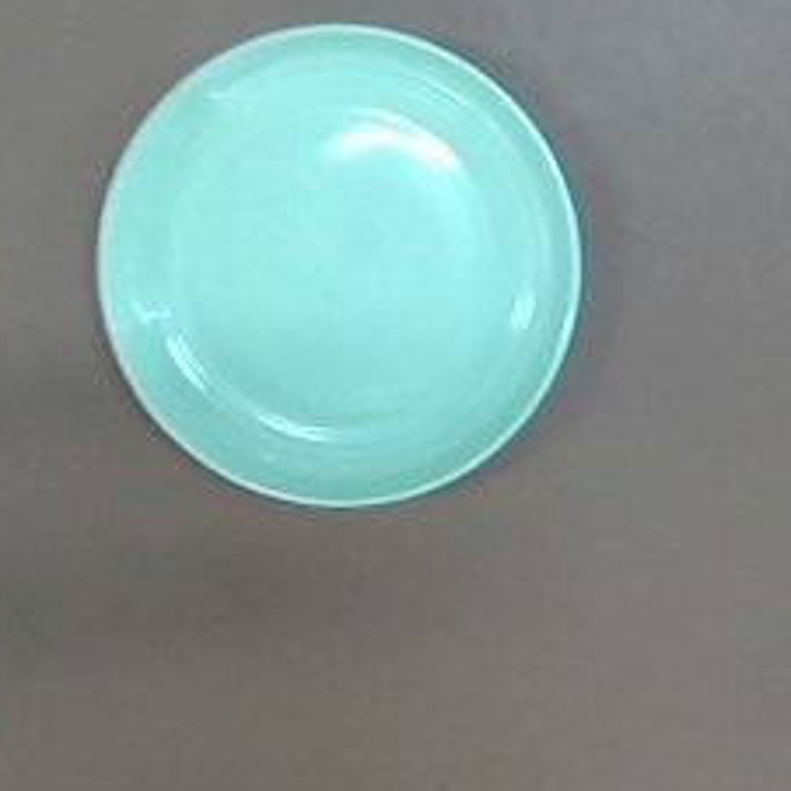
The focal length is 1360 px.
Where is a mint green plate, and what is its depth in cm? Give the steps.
Pixel: (341, 222)
Edges: (99, 266), (579, 266)
Span in the image = 579 - 99 = 480 px
Real span ~ 19.8 cm
Depth = focal length * real span / span in the image = 1360 * 19.8 / 480 = 56.1 cm
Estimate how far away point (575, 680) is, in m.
0.613
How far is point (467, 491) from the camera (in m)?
0.599
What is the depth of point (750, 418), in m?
0.589
